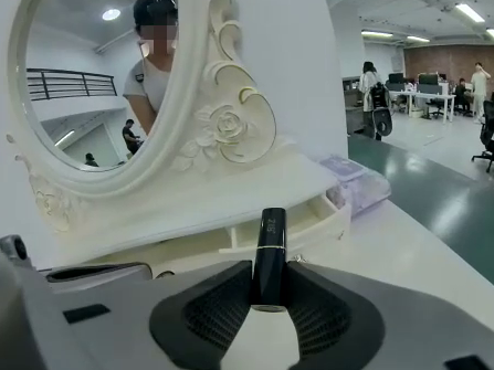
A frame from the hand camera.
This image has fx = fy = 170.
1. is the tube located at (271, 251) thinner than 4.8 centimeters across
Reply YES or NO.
YES.
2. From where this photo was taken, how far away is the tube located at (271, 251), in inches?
4.4 inches.
